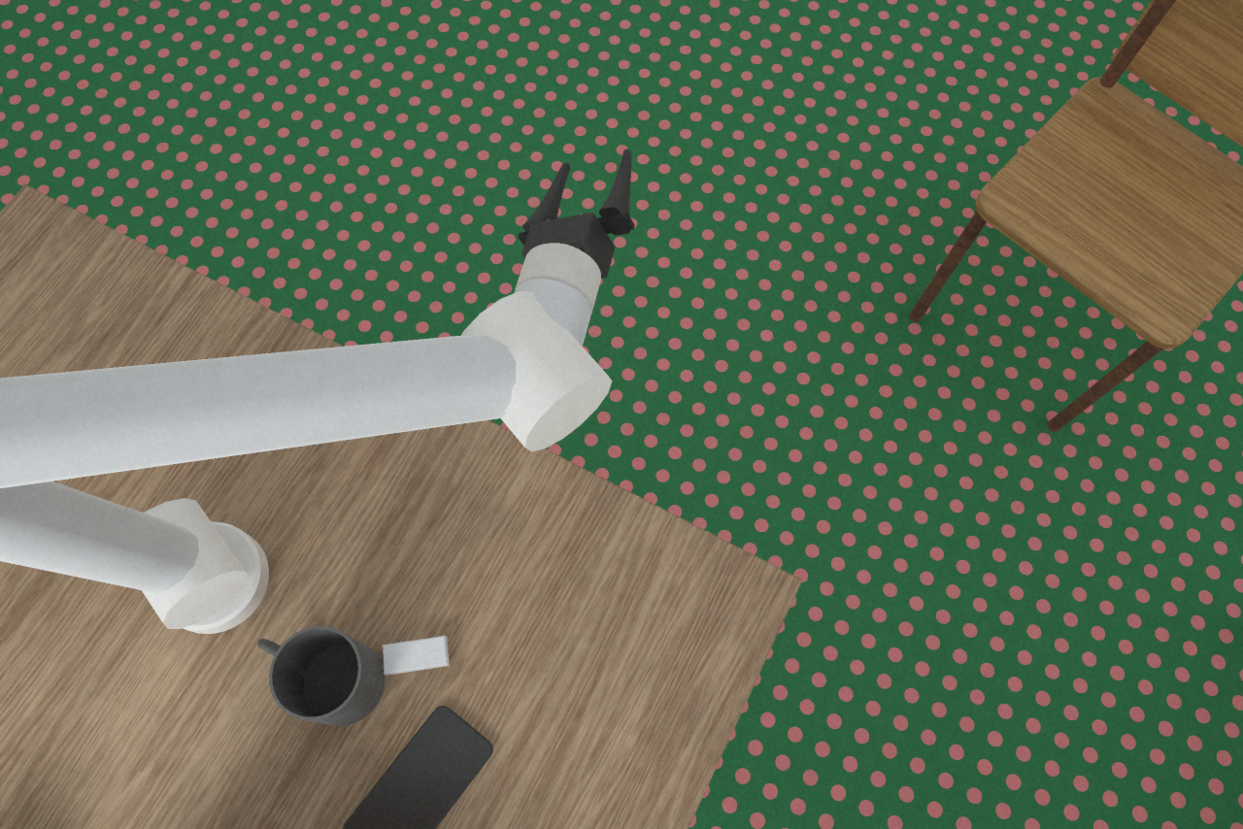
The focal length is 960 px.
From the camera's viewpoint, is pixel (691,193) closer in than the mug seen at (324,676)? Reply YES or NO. NO.
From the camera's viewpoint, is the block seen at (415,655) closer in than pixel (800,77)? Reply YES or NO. YES.
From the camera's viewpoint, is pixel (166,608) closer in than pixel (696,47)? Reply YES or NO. YES.
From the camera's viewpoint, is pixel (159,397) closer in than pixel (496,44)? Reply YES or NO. YES.
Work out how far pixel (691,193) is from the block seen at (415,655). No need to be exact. 5 feet.
